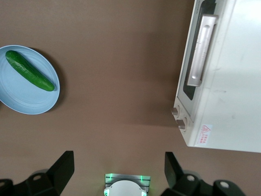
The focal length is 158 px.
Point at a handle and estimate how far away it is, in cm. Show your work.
Location: (202, 51)
Edges: (194, 85), (210, 14)
Size in pixels = √((210 − 194)² + (85 − 14)²) = 73 px
Physical size ≈ 13.1 cm
Depth = focal length × physical size / size in pixels = 158 × 13.1 / 73 = 28.4 cm
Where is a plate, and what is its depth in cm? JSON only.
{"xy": [24, 96], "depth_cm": 53.0}
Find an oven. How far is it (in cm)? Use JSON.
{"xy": [232, 81], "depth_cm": 30.1}
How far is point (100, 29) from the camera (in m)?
0.457
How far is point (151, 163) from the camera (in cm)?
64.9
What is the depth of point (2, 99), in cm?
52.2
